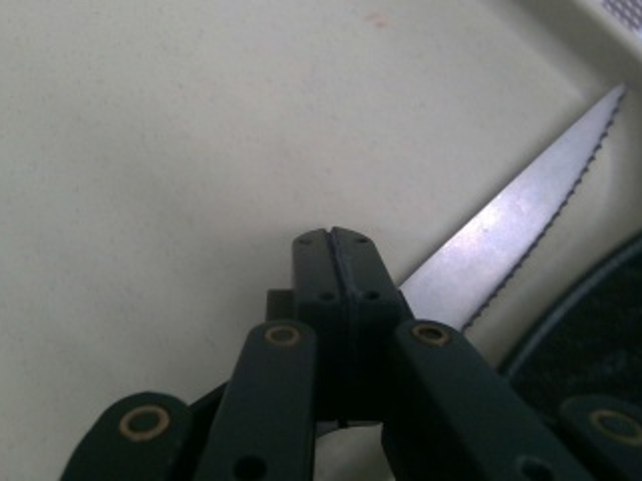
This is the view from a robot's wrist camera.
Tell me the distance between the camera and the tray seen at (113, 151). The depth is 11.5 cm.
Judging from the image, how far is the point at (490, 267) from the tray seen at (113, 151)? roughly 10.3 cm
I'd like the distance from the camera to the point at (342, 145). Roughly 11.4 cm from the viewpoint.
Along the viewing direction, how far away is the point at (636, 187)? Estimated at 10.7 cm.
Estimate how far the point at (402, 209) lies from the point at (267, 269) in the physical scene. I get 3.8 cm.
